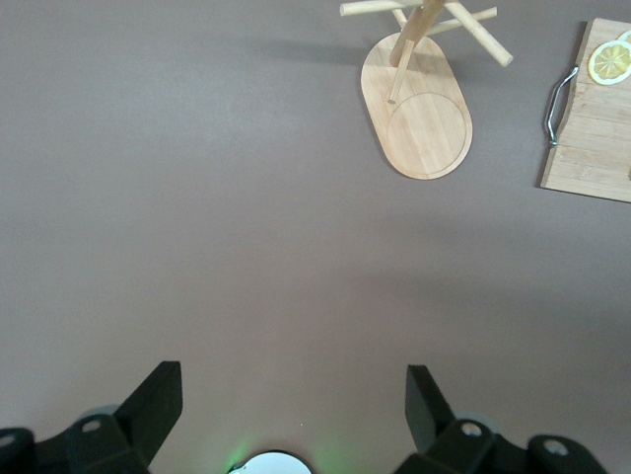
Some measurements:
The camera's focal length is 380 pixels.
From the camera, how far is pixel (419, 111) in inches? 22.4 inches
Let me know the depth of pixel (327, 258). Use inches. 24.9 inches
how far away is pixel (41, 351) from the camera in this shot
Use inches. 27.1 inches
